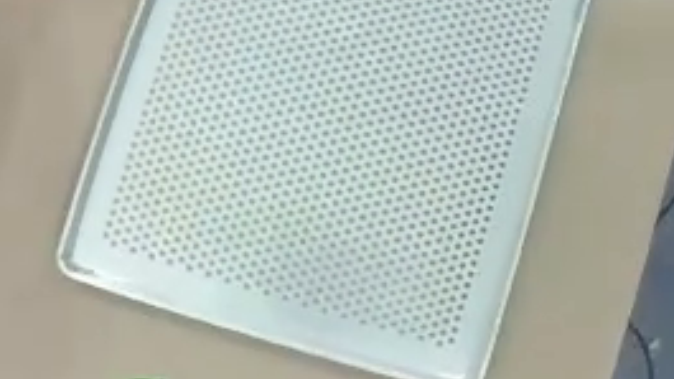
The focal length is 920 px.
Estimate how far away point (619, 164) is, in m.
0.669
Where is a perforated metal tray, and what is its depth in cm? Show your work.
Pixel: (314, 164)
Endpoints: (141, 8), (551, 137)
Apparent size = sqrt((551 - 141)**2 + (137 - 8)**2) = 430 px
Actual size ~ 30.8 cm
Depth = focal length * actual size / apparent size = 920 * 30.8 / 430 = 65.9 cm
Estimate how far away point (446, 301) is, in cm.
63.7
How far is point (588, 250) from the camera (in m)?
0.659
